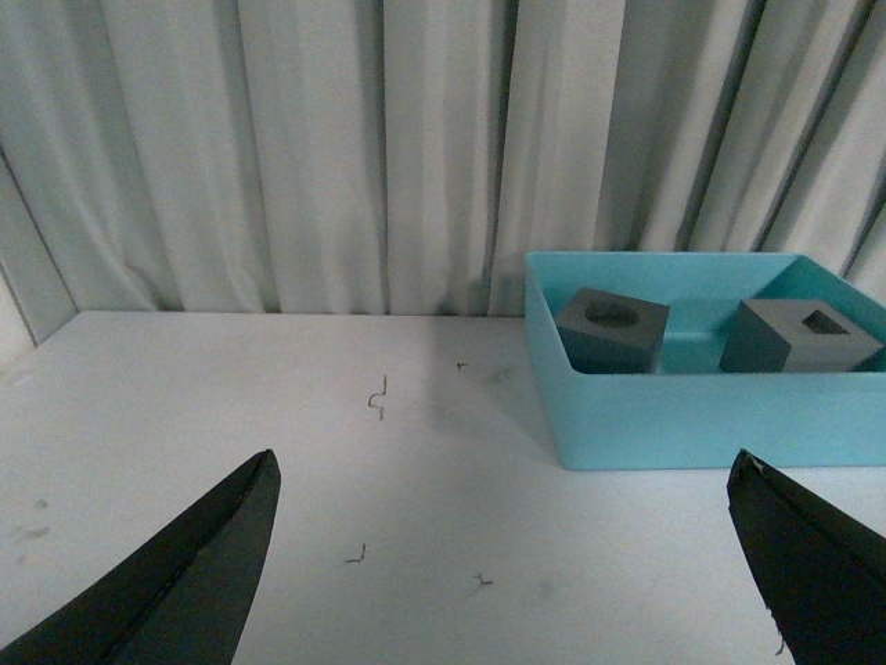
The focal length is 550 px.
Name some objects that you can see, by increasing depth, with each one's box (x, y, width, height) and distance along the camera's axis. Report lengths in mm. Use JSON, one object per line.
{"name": "dark gray block", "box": [555, 288, 114, 86], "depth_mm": 492}
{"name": "dark gray block", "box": [720, 299, 163, 74], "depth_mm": 510}
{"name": "gray curtain", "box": [0, 0, 886, 341], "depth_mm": 568}

